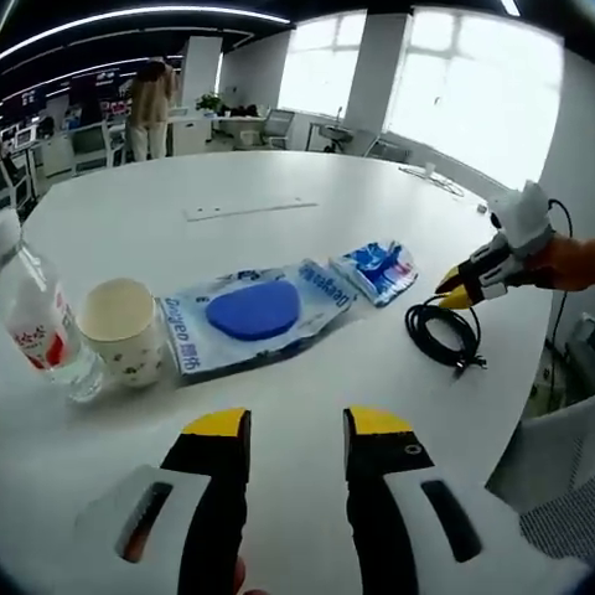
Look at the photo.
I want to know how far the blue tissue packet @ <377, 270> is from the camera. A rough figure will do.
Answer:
36 cm, roughly.
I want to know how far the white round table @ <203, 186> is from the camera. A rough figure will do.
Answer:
57 cm, roughly.
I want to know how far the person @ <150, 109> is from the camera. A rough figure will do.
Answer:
160 cm, roughly.
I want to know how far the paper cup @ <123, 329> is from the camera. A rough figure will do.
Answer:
16 cm, roughly.
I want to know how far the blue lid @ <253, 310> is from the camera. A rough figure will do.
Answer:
28 cm, roughly.
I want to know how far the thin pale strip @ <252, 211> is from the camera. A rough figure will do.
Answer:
49 cm, roughly.
